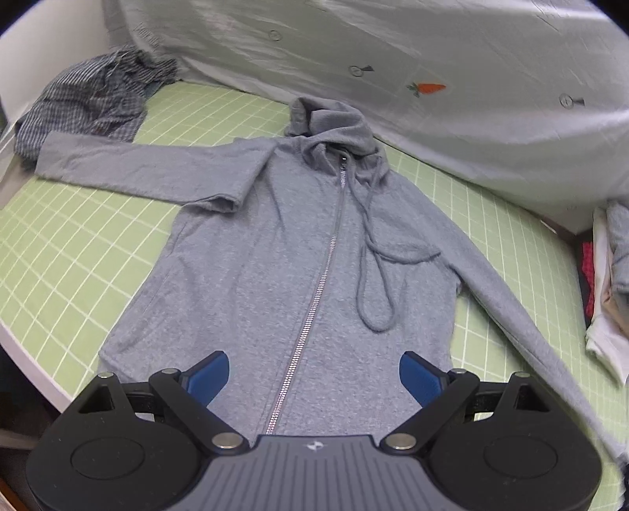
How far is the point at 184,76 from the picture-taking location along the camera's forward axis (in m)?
0.547

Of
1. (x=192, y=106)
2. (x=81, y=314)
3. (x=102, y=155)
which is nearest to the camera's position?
(x=81, y=314)

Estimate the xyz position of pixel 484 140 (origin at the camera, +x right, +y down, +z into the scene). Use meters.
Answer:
(0.313, -0.262, 0.424)

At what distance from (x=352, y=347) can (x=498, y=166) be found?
17.99 inches

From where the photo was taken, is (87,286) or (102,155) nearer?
(87,286)

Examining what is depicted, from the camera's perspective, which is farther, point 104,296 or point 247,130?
point 247,130

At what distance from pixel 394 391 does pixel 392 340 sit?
0.183ft

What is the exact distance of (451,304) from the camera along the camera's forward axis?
12.99 inches

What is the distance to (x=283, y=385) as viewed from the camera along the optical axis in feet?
0.829

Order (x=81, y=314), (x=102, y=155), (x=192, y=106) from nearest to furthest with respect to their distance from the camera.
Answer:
(x=81, y=314), (x=102, y=155), (x=192, y=106)

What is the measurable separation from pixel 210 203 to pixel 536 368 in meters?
0.489

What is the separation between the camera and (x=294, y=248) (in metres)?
0.332

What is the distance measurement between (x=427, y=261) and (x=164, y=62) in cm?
78.6

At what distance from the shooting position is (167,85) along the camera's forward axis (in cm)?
53.3

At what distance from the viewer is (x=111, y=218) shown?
0.309m

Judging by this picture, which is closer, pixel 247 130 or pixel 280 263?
pixel 280 263

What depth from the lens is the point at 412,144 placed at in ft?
1.669

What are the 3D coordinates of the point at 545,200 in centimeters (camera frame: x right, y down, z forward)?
(48.5, -17.4, 45.2)

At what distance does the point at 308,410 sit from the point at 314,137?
0.360 meters

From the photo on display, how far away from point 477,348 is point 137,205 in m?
0.477

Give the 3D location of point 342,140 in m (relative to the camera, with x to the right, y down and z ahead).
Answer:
(0.040, -0.209, 0.390)

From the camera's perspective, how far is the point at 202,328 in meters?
0.262

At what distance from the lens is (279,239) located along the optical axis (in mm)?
335
